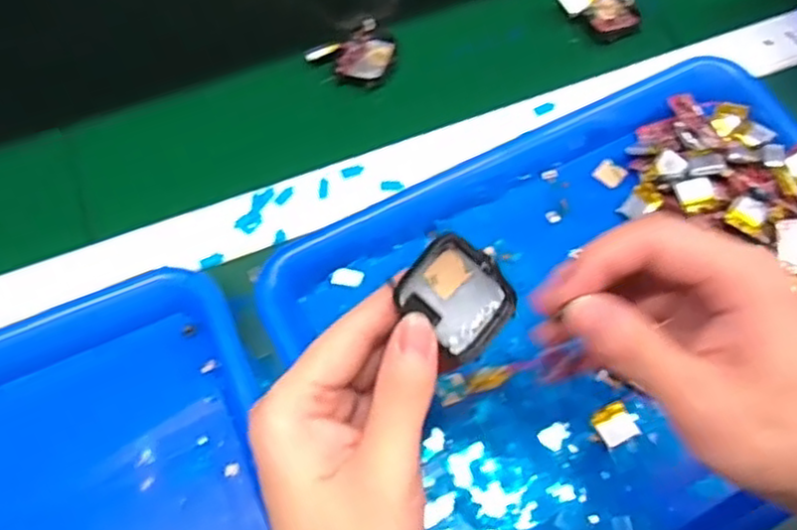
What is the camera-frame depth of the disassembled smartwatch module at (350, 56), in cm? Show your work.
Edges: (306, 62), (377, 21)
True size across the view ≈ 5.5 cm
Size in the image = √((377 - 306)² + (62 - 21)²) = 82 px
Focal length ≈ 690 px
Distance = focal length · true size / size in the image = 690 · 5.5 / 82 = 46.3 cm
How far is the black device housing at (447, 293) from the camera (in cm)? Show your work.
Edges: (420, 254), (492, 340)
True size across the view ≈ 4.3 cm
Size in the image = √((492 - 420)² + (340 - 254)²) = 112 px
Distance = focal length · true size / size in the image = 690 · 4.3 / 112 = 26.5 cm
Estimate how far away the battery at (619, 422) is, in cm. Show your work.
Edges: (597, 437), (637, 417)
True size across the view ≈ 2.4 cm
Size in the image = √((637 - 597)² + (437 - 417)²) = 45 px
Distance = focal length · true size / size in the image = 690 · 2.4 / 45 = 36.8 cm
